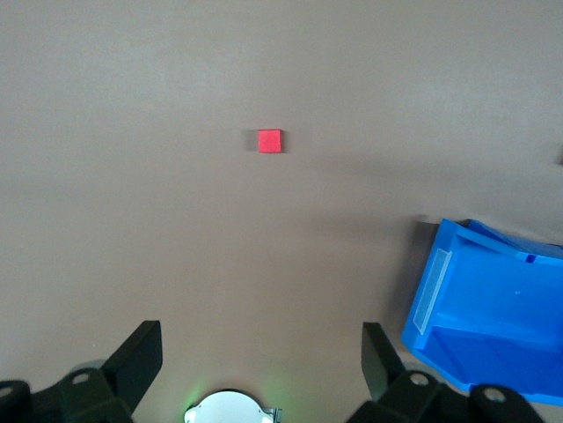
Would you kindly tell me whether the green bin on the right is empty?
The bin is actually blue, and it looks empty

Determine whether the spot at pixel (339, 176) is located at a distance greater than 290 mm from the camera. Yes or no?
Yes.

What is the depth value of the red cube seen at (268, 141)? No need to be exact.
Approximately 540 mm.

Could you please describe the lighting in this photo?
Fairly even, with soft shadows

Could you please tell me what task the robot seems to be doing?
Probably putting a cube in a bin

